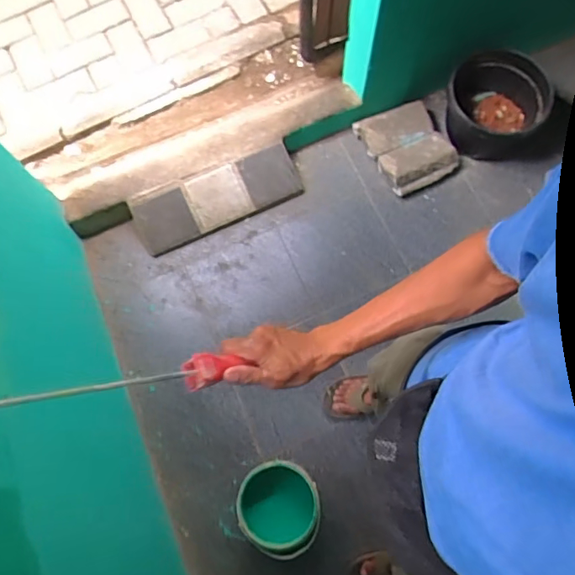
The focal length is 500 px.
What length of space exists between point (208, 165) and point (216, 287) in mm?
370

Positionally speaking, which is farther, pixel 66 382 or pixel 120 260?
pixel 120 260

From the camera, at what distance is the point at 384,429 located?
0.570 m

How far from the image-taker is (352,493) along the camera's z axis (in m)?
1.324

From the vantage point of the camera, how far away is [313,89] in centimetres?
168.5

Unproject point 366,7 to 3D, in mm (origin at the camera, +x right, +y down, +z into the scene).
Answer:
(210, -746, 1337)

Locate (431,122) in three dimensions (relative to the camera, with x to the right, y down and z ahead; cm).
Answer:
(46.7, -53.5, 162.4)

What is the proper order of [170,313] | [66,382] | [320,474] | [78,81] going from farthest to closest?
[78,81] → [170,313] → [320,474] → [66,382]

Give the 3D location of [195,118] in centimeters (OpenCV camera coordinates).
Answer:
(-30.7, -56.2, 166.9)

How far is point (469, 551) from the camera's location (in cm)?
40.6

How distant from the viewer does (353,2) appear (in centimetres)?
136.7

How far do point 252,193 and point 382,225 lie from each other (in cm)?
41.7

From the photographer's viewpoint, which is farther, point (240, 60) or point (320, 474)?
point (240, 60)

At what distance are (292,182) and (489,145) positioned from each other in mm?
600

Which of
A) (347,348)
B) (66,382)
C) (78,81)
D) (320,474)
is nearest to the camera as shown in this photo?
(347,348)

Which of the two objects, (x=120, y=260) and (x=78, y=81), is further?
(x=78, y=81)

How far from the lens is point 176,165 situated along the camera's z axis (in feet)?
4.943

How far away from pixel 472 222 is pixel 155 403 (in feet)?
3.576

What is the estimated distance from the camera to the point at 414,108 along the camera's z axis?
1.624 m

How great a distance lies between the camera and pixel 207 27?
172.1 cm

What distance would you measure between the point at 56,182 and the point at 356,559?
1.397 m

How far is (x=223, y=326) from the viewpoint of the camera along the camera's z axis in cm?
147.5

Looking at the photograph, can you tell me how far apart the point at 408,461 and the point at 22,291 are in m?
0.922
